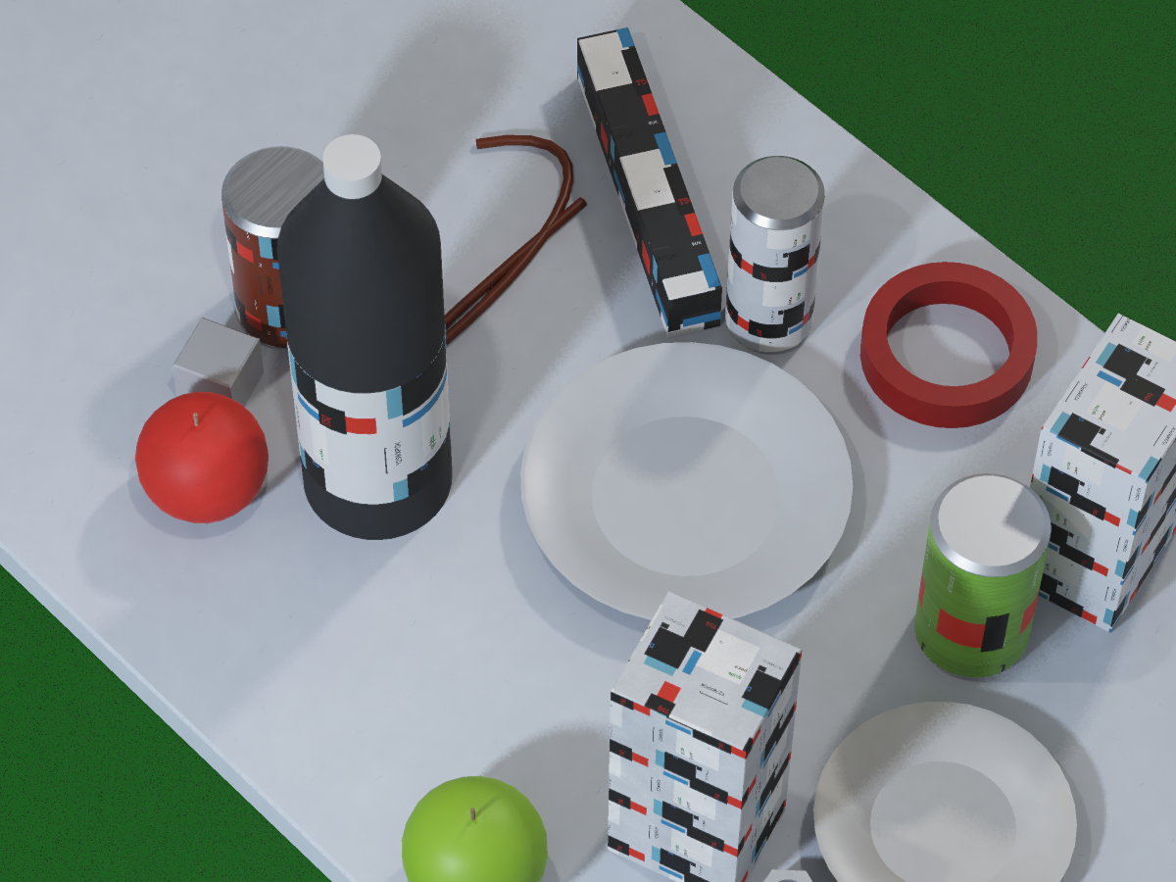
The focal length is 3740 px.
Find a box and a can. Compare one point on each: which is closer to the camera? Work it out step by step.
Box: at (701, 744), depth ≈ 191.7 cm
Can: at (773, 253), depth ≈ 216.1 cm
Depths: 191.7 < 216.1
Answer: box
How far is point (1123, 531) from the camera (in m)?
2.06
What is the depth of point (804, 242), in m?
2.16
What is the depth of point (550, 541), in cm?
215.8
